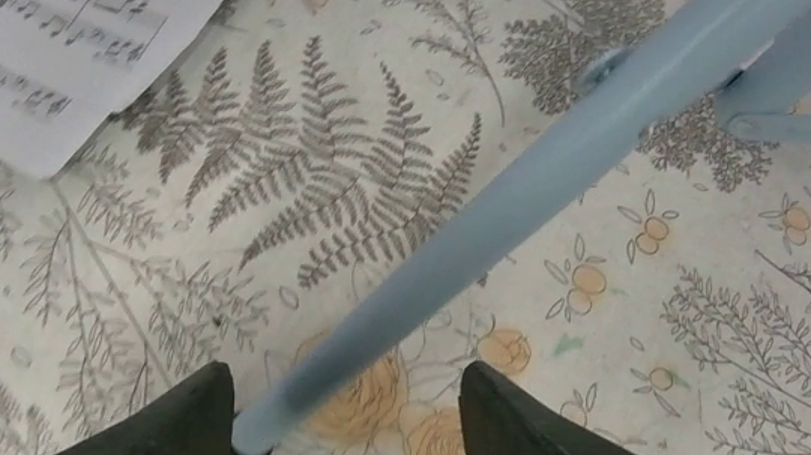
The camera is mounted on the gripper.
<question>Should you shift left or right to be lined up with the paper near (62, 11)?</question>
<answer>left</answer>
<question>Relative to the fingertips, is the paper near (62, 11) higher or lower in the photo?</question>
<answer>higher</answer>
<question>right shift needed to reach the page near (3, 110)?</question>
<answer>no</answer>
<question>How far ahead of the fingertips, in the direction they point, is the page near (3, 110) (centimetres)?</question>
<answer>12.0 centimetres</answer>
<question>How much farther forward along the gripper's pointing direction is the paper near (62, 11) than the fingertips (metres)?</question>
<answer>0.164 metres</answer>
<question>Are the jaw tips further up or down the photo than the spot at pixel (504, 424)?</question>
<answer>up</answer>
